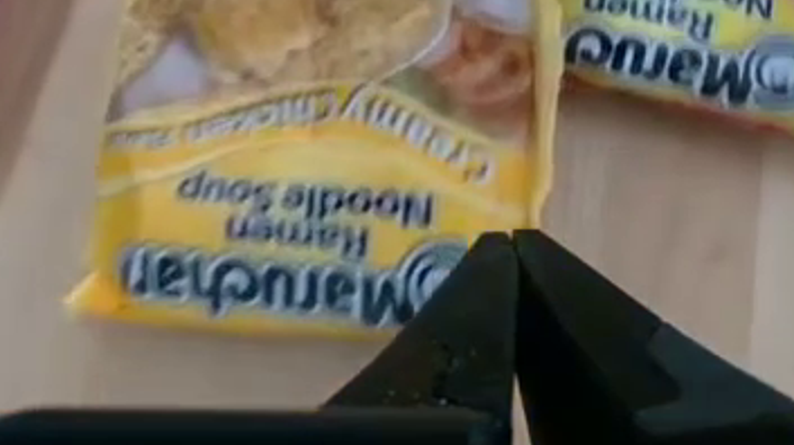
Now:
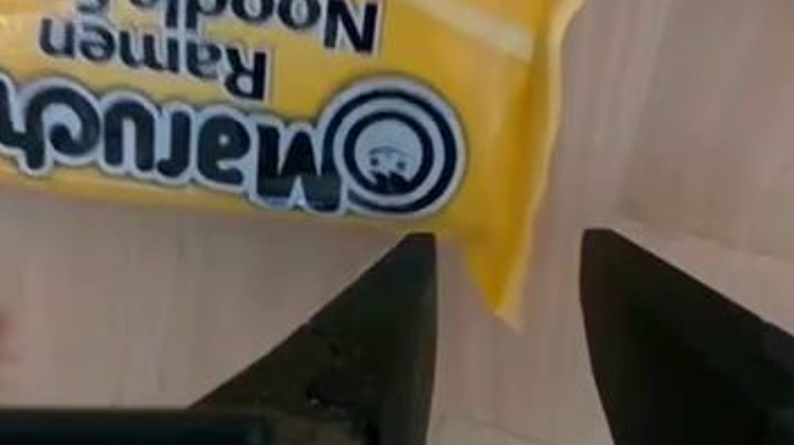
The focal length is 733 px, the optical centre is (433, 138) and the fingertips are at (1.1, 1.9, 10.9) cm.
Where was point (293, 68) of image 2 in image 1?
[384, 239]
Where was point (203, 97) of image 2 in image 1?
[327, 260]
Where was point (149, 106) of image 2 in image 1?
[293, 267]
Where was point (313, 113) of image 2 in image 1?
[396, 265]
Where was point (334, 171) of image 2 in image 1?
[408, 300]
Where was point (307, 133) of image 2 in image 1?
[392, 278]
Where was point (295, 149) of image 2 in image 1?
[385, 288]
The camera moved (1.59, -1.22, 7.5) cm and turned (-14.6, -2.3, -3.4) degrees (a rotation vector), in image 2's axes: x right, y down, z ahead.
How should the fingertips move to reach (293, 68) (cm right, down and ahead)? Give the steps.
Match in image 1: (384, 239)
Lens distortion: small
Without the rotation = (384, 239) rotated by (14.6, 2.3, 3.4) degrees = (413, 49)
Shift in x = 413 - 293 = 120 px
Pixels from centre = 413 - 433 = -20 px
Depth = (focal length * move right - pixels from centre * move ahead) / shift = (733 * 1.59 - (-20) * 7.5) / 120 = (1165.47 - (-150)) / 120 = 1315.47 / 120 = 11.0 cm
Right of the camera = (x - centre x) * depth / focal length = (293 - 433) * 11.0 / 733 = -2.1 cm
Down from the camera = (y - centre y) * depth / focal length = (68 - 138) * 11.0 / 733 = -1.1 cm
From the fingertips = (right, down, depth) - fingertips = (-2.1, -1.1, 11.0) - (1.1, 1.9, 10.9) = (-3.2, -3.0, 0.1) cm
Would the fingertips close on that exact spot? no
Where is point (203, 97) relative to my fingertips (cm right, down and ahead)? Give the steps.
Match in image 1: (327, 260)
Lens distortion: small
Without the rotation = (327, 260) rotated by (14.6, 2.3, 3.4) degrees = (356, 66)
Shift in x = 356 - 203 = 153 px
Pixels from centre = 356 - 433 = -77 px
Depth = (focal length * move right - pixels from centre * move ahead) / shift = (733 * 1.59 - (-77) * 7.5) / 153 = (1165.47 - (-577.5)) / 153 = 1742.97 / 153 = 11.4 cm
Right of the camera = (x - centre x) * depth / focal length = (203 - 433) * 11.4 / 733 = -3.6 cm
Down from the camera = (y - centre y) * depth / focal length = (97 - 138) * 11.4 / 733 = -0.6 cm
From the fingertips = (right, down, depth) - fingertips = (-3.6, -0.6, 11.4) - (1.1, 1.9, 10.9) = (-4.7, -2.5, 0.5) cm
Would the fingertips close on that exact spot? no
